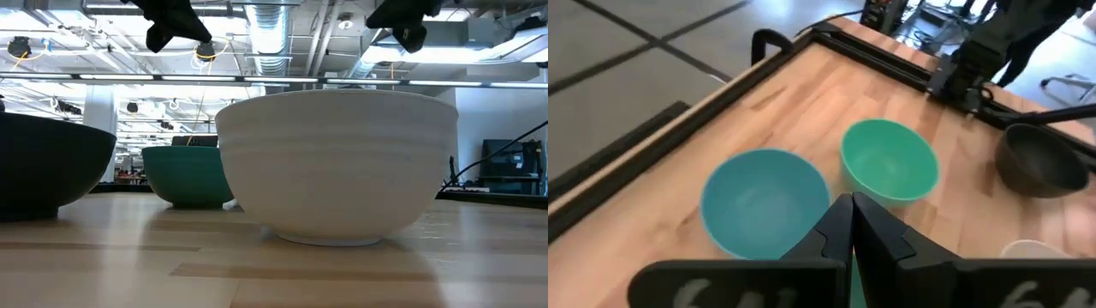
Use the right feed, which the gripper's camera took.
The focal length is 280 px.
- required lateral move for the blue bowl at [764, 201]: left
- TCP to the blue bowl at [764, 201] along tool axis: 9.6 inches
